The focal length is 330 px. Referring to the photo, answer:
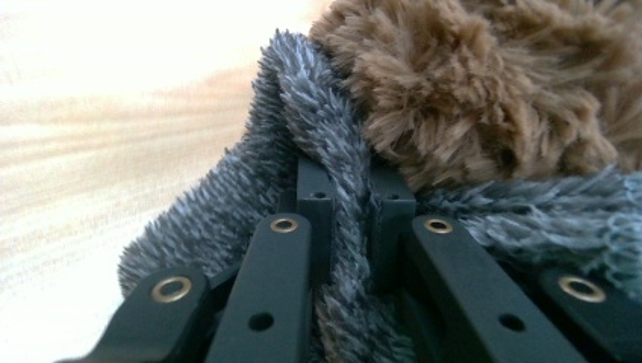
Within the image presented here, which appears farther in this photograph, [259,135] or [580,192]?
[259,135]

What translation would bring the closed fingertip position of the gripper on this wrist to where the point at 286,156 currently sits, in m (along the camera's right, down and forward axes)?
(-0.017, -0.004, 0.011)

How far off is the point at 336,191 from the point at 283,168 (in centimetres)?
3.1

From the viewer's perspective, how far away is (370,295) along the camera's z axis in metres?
0.085

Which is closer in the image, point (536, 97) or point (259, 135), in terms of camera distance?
point (536, 97)

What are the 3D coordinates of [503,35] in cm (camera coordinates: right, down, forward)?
(4.7, -3.7, 8.3)

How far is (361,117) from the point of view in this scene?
0.335 ft

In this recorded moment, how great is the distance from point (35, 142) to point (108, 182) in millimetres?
34

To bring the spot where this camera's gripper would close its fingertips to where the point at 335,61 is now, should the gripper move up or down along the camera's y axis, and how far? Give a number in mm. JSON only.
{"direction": "up", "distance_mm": 35}

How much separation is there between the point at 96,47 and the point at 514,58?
190mm

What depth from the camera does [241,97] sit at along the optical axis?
7.21 inches

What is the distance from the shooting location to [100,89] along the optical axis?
157mm

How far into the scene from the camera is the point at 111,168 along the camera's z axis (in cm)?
14.0

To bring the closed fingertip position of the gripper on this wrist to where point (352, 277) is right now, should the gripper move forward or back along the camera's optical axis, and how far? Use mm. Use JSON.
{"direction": "back", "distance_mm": 21}

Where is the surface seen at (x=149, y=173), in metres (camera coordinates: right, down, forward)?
(-0.076, -0.004, 0.144)

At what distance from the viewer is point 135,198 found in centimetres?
13.7

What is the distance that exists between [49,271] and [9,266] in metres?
0.012

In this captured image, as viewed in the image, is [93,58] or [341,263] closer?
[341,263]

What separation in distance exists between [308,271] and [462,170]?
2.09 inches

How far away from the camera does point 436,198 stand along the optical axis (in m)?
0.093

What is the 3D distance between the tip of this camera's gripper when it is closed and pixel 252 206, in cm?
3.1

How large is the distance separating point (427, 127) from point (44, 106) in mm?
161

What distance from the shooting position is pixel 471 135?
0.285 feet

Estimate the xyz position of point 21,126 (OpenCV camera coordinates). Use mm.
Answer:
(-125, -23, 137)

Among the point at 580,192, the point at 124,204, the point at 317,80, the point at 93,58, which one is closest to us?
the point at 580,192

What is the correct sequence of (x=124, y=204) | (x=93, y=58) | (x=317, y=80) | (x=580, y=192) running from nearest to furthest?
(x=580, y=192) < (x=317, y=80) < (x=124, y=204) < (x=93, y=58)

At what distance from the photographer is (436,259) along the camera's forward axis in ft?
0.215
